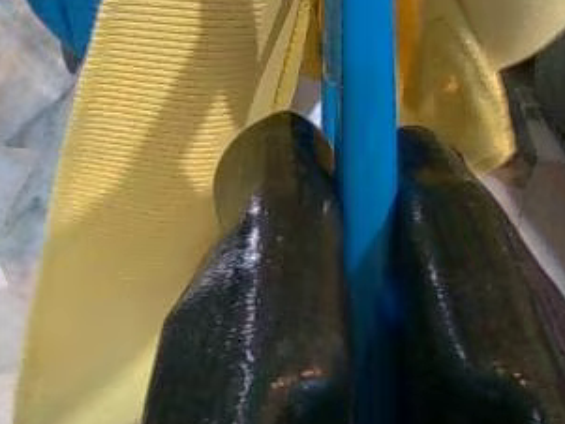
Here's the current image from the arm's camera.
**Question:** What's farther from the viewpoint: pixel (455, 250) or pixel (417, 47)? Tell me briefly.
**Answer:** Pixel (417, 47) is farther.

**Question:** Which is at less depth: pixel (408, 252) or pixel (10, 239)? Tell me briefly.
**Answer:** Pixel (408, 252) is nearer the lens.

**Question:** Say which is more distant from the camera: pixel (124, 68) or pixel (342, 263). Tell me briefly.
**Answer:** Probably pixel (124, 68).

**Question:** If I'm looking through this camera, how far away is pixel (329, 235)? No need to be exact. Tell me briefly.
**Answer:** 7 cm.

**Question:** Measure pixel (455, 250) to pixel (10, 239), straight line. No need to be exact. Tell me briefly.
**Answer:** Roughly 107 cm in a straight line.

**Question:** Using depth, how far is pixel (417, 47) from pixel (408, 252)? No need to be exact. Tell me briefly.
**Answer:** They're about 7 cm apart.

